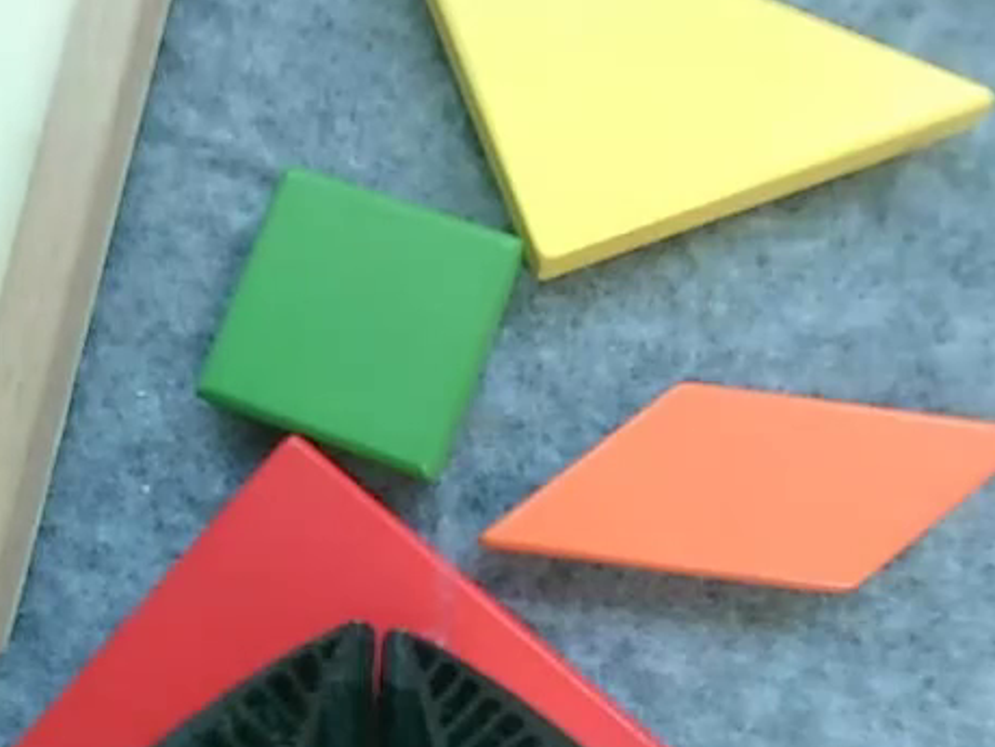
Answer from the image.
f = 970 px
Prompt: Scanning the image like a line of English text, which would you come to first, the green square or the red triangle?
Response: the red triangle

Prompt: If the wrist turned the camera away from the square wooden tray at pixel (44, 379), would it be turning left or right?
Response: right

Prompt: If the picture were gradually cropped from its left side, which of the red triangle or the green square would survive longer?
Response: the green square

